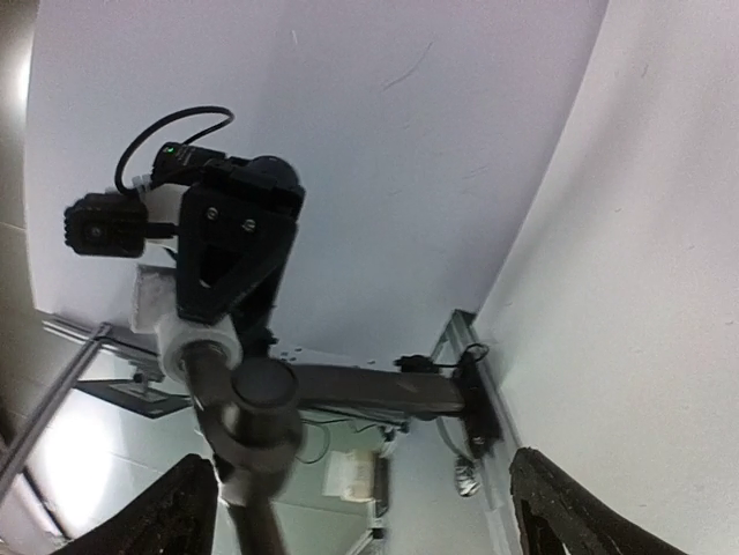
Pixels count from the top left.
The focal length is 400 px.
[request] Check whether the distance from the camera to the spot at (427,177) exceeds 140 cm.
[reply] no
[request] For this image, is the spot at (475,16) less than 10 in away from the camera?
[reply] no
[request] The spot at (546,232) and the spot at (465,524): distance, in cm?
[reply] They're about 47.2 cm apart.
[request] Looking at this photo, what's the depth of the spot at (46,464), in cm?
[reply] Maybe 174.4 cm.
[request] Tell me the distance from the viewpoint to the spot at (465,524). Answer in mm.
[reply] Close to 523 mm.
